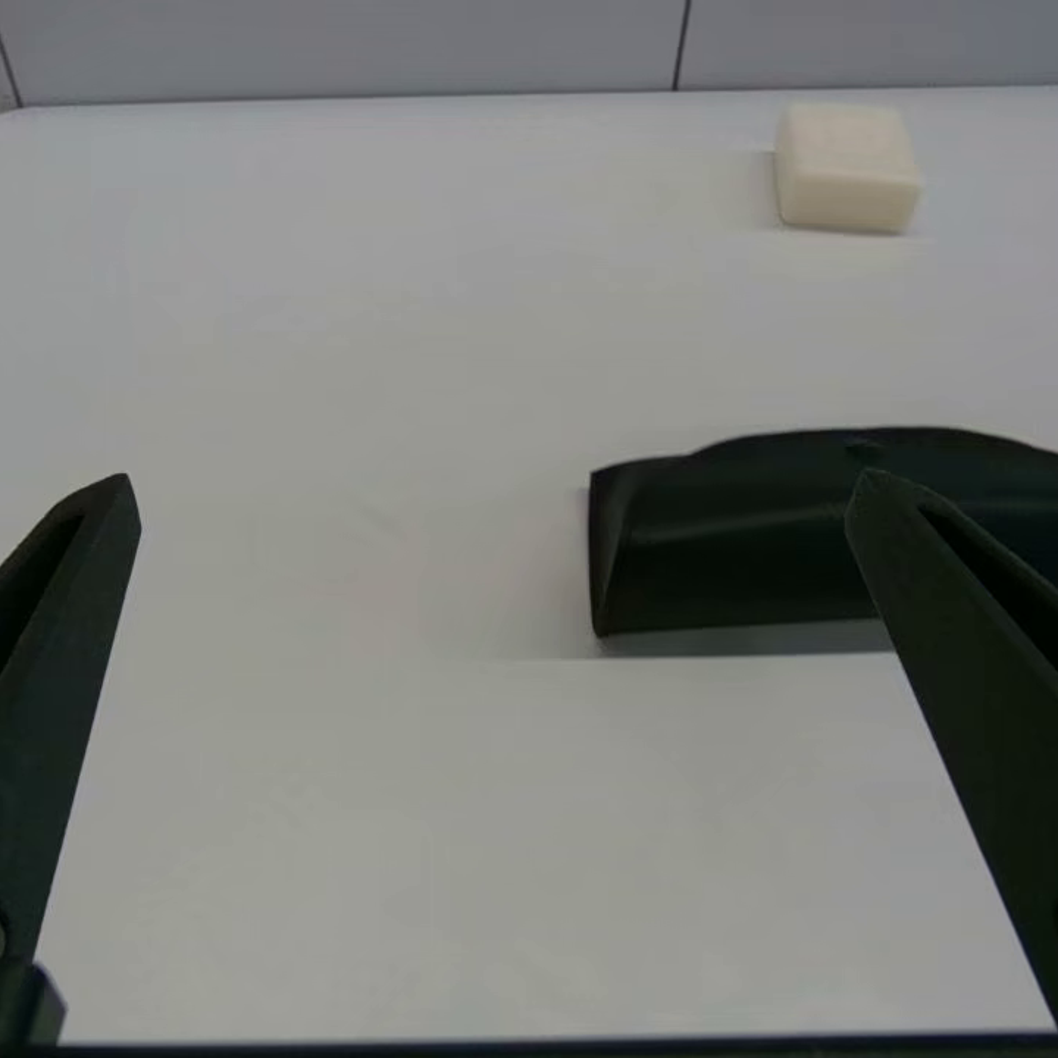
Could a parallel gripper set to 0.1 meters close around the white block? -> yes
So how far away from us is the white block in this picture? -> 0.443 meters
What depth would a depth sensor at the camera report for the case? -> 0.273 meters
